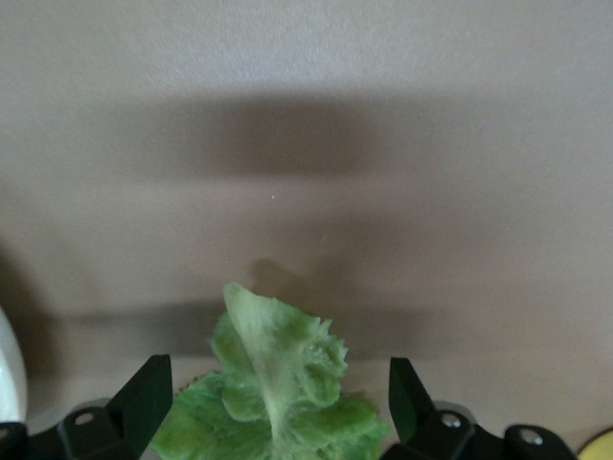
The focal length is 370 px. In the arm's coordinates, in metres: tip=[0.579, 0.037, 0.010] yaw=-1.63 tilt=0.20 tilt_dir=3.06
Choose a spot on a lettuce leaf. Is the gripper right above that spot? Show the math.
Lettuce leaf: pixel (273, 404)
Going straight down, the gripper lands at: (284, 366)
Error right in the image ≈ -0.004 m
Error up in the image ≈ -0.016 m
Image right, in the arm's axes = (cos(yaw), sin(yaw)) = (cos(-1.63), sin(-1.63)) = (-0.059, -0.998)
Image up, in the arm's axes = (-sin(yaw), cos(yaw)) = (0.998, -0.059)
Move = error right × image right + error up × image up = -0.004 × (-0.059, -0.998) + (-0.016) × (0.998, -0.059) = (-0.016, 0.005) m
Goal = tip + move = (0.579, 0.037) + (-0.016, 0.005) = (0.563, 0.042) m
Length of the move = √((-0.016)² + 0.005²) = 0.017 m
Lined up (within 0.02 m)? 0.017 < 0.02, so yes
